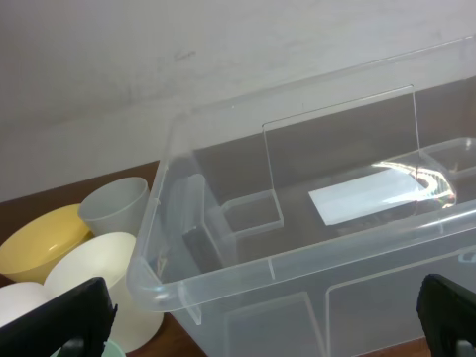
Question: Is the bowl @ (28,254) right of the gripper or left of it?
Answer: Left

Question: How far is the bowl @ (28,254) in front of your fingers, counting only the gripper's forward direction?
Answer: 244 mm

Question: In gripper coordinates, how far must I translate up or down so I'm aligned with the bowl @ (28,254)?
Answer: Down: 187 mm

